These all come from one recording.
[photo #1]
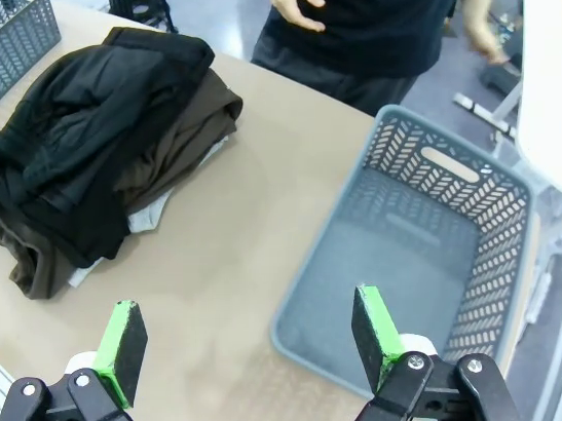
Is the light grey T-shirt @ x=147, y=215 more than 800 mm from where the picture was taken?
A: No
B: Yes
A: No

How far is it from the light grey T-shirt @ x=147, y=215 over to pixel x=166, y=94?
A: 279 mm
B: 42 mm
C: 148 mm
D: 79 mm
C: 148 mm

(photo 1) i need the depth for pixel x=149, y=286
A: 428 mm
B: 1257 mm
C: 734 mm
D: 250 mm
A: 428 mm

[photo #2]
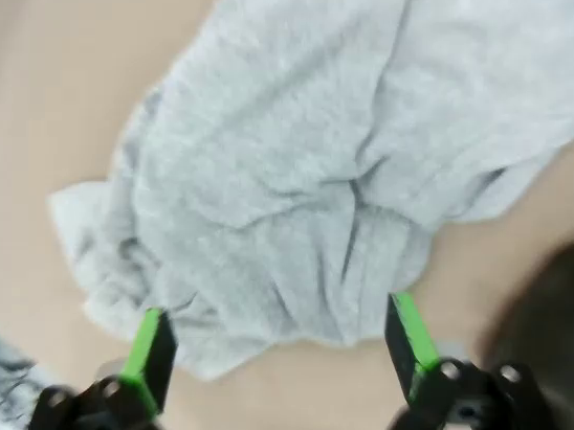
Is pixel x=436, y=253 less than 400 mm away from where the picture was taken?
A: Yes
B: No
A: Yes

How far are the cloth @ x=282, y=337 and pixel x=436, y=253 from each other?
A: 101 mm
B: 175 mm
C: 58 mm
A: 101 mm

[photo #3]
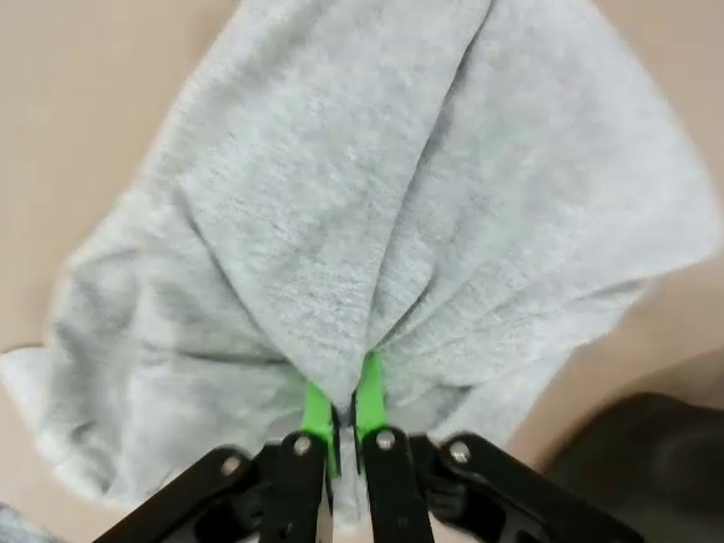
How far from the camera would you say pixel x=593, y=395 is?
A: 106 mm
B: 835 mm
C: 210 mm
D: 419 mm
C: 210 mm

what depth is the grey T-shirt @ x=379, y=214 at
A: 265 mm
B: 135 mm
B: 135 mm

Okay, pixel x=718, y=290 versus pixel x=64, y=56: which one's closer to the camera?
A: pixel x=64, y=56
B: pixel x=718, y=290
A: pixel x=64, y=56

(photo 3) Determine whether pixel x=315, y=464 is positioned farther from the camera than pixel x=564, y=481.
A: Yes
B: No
B: No

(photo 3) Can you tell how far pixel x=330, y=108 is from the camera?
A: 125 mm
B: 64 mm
A: 125 mm

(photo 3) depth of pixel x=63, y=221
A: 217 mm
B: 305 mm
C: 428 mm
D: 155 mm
D: 155 mm

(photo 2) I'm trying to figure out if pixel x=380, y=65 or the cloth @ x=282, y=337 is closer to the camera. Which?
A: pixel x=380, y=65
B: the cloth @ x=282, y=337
A: pixel x=380, y=65

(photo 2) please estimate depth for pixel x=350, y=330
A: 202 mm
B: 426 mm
A: 202 mm

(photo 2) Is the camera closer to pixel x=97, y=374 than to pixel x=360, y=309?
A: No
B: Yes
A: No

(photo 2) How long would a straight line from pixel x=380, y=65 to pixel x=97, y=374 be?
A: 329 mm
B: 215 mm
A: 329 mm

